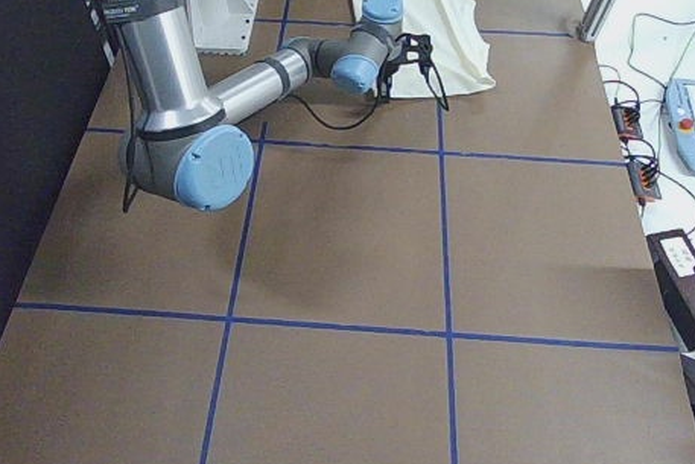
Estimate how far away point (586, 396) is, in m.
0.947
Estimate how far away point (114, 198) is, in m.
1.162
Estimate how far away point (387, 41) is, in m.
1.015
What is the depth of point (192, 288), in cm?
105.7
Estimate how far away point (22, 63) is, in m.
1.069
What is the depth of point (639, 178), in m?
1.280
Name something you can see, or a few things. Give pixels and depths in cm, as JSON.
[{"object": "black power strip", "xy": [644, 174], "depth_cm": 128.0}]
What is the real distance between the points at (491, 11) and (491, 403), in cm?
99.8
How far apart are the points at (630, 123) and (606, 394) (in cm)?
69.9
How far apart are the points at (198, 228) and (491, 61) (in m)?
0.809
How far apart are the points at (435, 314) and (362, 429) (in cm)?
23.9
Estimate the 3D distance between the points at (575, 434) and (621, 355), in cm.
16.8
